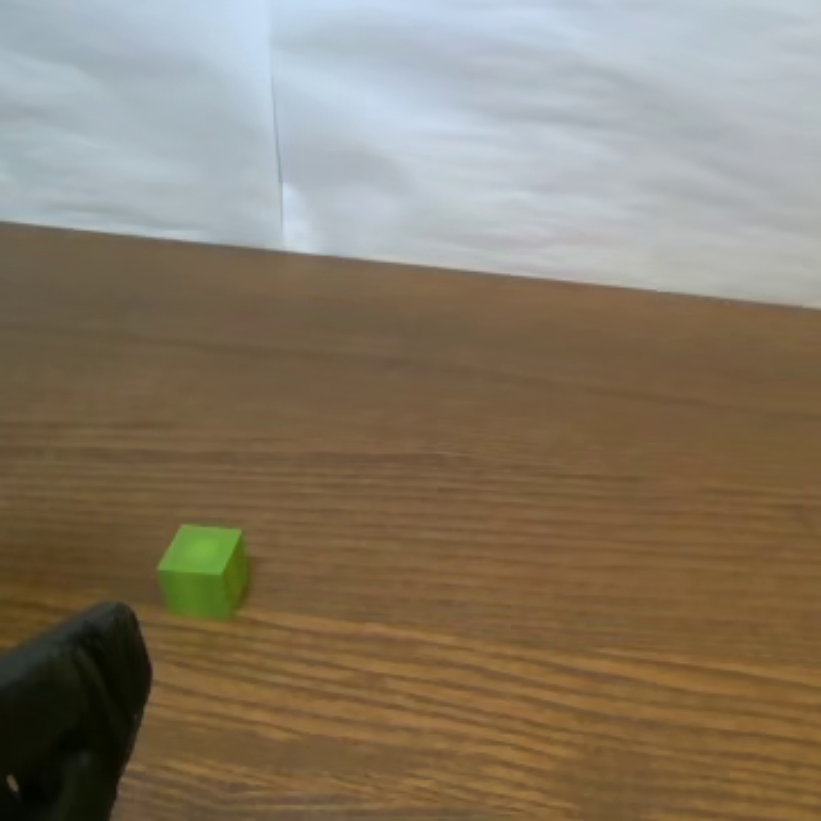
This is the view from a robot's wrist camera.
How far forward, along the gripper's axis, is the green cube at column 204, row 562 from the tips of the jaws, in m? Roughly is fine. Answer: Roughly 0.16 m.
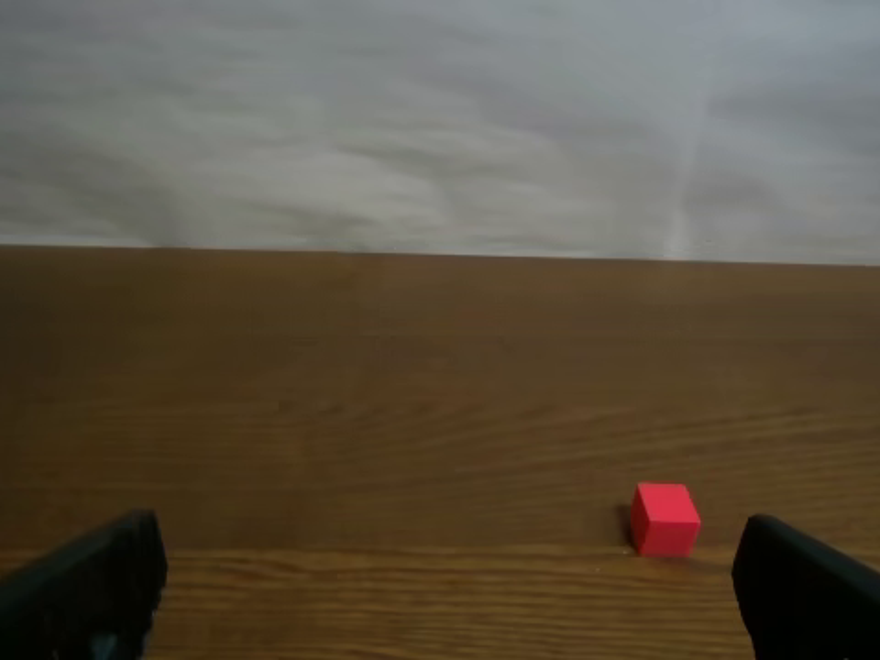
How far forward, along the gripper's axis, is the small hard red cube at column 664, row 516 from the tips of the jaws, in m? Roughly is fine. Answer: Roughly 0.16 m.
